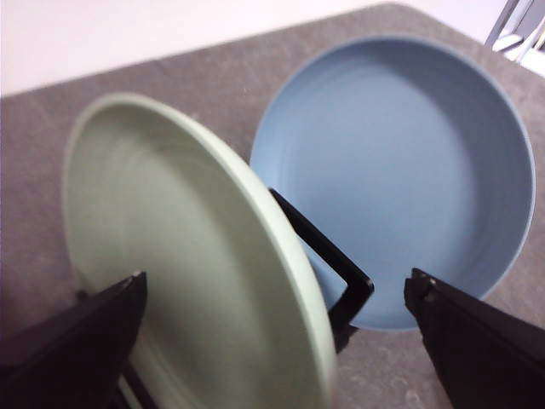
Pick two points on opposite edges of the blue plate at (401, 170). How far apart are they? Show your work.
True span ≈ 19.4 cm
Edge pixels: (327, 52), (483, 296)
Span in pixels = √((483 - 327)² + (296 - 52)²) = 290 px
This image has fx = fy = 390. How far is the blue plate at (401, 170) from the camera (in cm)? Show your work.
Distance from the camera = focal length · true span / span in pixels = 390 · 19.4 / 290 = 26.1 cm
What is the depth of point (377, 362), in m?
0.093
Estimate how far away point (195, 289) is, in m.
0.205
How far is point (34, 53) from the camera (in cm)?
43.8
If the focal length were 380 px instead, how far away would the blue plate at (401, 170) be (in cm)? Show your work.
Distance from the camera = focal length · true span / span in pixels = 380 · 19.4 / 290 = 25.4 cm
